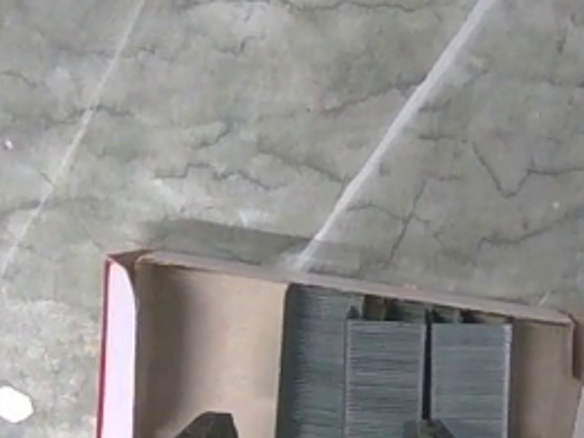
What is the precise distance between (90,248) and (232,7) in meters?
0.045

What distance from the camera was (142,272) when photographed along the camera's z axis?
0.516 feet

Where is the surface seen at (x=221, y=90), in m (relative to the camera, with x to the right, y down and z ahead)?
(-0.011, -0.019, 0.154)

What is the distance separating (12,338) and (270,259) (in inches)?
1.88

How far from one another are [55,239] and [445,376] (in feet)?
0.222

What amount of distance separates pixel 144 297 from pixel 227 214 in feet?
0.062

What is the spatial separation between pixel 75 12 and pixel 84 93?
0.040ft

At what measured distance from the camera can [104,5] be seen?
154 millimetres

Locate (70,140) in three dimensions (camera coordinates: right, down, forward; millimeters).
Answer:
(-35, -12, 159)

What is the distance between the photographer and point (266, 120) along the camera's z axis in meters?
0.153

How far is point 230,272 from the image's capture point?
0.517 feet

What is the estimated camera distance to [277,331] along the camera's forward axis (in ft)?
0.525

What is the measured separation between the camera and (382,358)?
0.502ft

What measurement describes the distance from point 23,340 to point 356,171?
6.4 centimetres

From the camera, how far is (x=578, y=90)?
5.69 inches

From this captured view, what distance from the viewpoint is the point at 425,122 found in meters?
0.149

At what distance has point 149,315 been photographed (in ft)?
0.528

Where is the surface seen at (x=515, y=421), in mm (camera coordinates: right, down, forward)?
(36, 33, 154)
